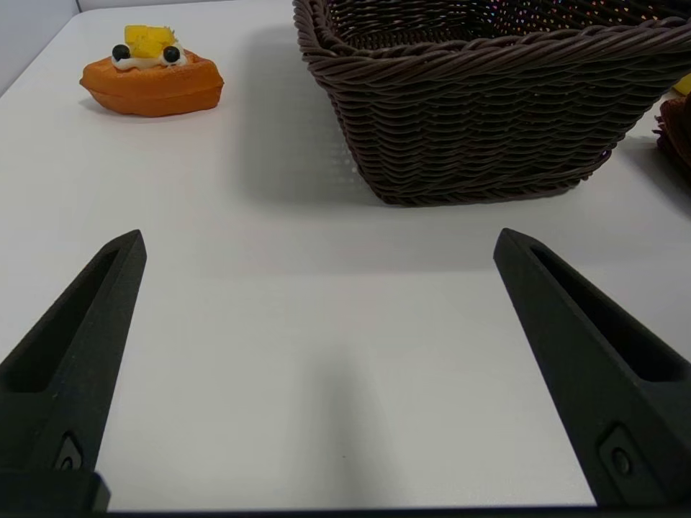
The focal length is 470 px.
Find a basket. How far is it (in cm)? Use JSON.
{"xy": [492, 137], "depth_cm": 23.2}
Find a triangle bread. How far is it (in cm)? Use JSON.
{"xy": [150, 75], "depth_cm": 34.8}
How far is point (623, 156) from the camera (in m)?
0.306
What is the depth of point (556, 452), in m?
0.174
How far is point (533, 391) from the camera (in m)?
0.193
